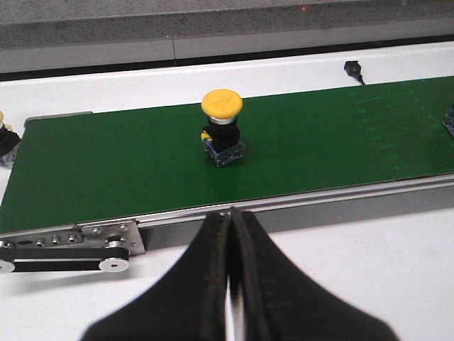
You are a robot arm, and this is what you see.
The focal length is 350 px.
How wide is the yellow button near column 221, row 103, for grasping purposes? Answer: 36 mm
